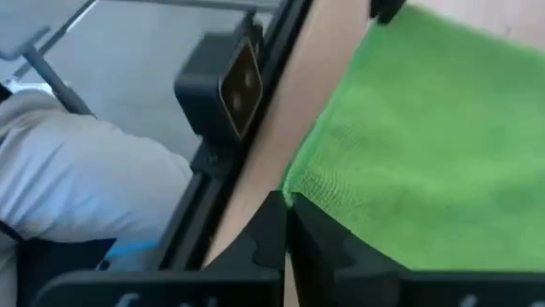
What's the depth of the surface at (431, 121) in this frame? 17 cm
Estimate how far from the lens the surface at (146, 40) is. 160 cm
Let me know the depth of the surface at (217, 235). 16 cm
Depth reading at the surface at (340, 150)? 16 cm
